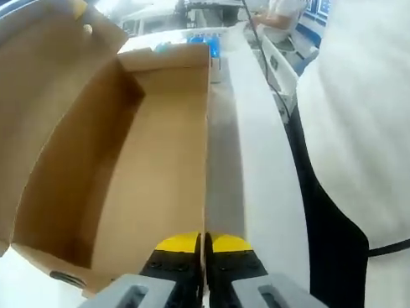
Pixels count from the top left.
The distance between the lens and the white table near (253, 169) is 0.196 metres.
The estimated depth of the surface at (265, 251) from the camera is 0.142 metres.
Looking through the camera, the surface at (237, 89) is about 0.290 metres away.
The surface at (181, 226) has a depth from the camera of 0.156 metres.
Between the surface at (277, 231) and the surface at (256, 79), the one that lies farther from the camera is the surface at (256, 79).
